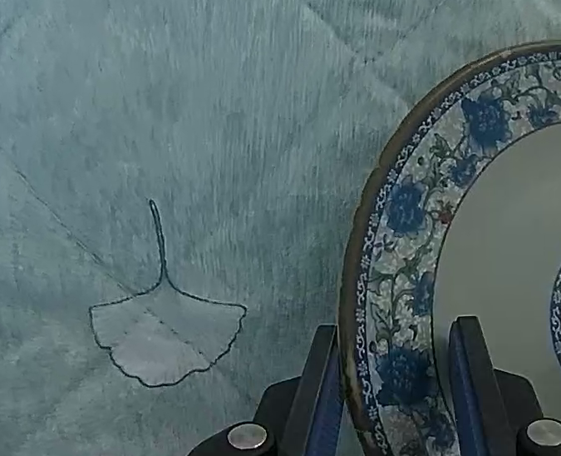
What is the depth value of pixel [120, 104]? 0.167 m.
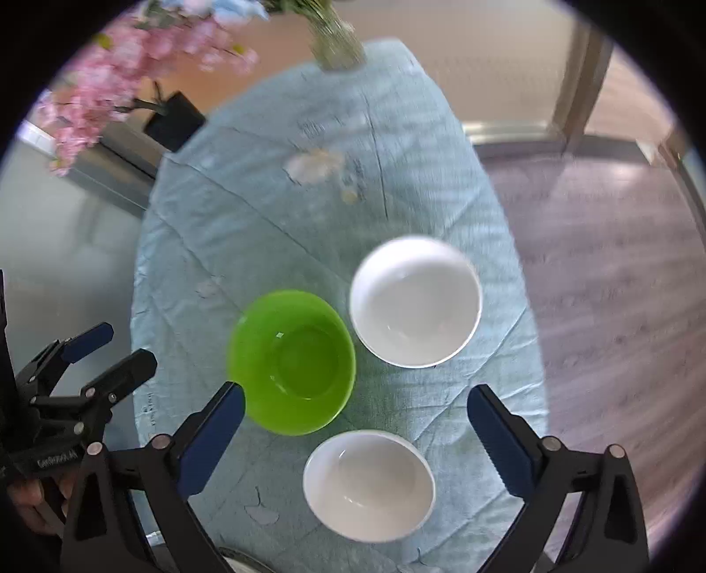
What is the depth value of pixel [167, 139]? 0.415 m.
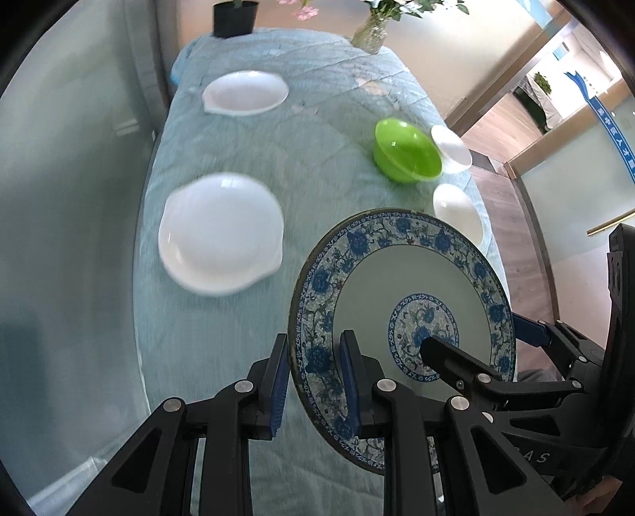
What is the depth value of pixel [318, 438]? 0.254 m.
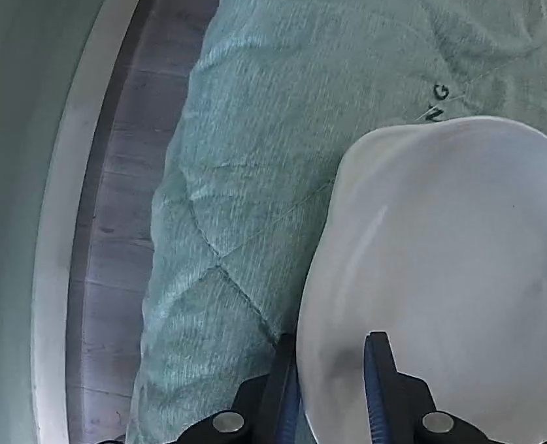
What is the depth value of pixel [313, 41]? 0.122 m.
